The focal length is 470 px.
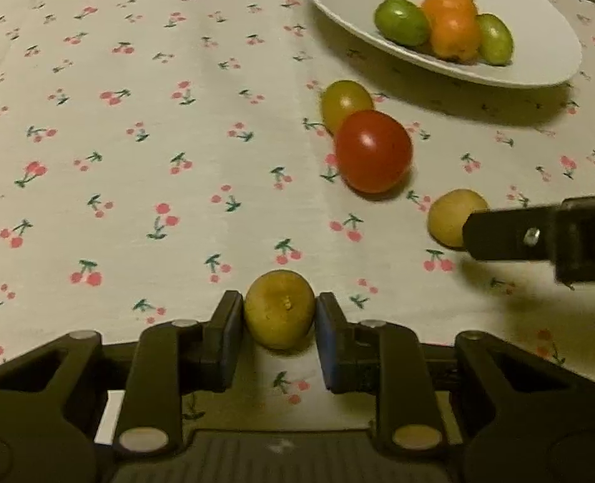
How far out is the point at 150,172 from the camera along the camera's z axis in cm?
21.1

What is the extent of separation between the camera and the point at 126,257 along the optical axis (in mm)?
186

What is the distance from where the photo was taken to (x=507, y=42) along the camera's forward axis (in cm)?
25.8

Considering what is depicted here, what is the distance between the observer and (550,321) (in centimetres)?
19.0

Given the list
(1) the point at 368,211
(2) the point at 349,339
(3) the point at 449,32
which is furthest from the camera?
(3) the point at 449,32

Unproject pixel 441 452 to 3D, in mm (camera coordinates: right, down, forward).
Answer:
(21, 32, 62)

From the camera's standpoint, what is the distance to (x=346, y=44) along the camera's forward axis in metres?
0.285

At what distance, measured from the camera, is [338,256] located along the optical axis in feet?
0.651

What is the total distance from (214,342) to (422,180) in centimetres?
15.5

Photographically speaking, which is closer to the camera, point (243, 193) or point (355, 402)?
point (355, 402)

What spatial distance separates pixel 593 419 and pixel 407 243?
5.88 inches

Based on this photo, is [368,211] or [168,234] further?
[368,211]

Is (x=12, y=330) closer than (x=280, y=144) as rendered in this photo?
Yes

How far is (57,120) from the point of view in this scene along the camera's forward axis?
0.730 feet

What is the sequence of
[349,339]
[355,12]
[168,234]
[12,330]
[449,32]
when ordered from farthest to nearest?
[355,12], [449,32], [168,234], [12,330], [349,339]

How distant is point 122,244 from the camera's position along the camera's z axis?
189 mm

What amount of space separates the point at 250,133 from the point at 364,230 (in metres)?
0.075

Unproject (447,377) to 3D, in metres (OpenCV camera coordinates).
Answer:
(0.033, 0.030, 0.095)

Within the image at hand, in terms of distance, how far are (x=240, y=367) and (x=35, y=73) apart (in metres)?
0.217

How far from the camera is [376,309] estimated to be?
0.187 metres

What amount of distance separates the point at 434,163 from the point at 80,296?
0.600ft

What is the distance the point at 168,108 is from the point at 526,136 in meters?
0.212

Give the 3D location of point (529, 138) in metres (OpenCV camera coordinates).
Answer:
(0.144, -0.061, 0.258)
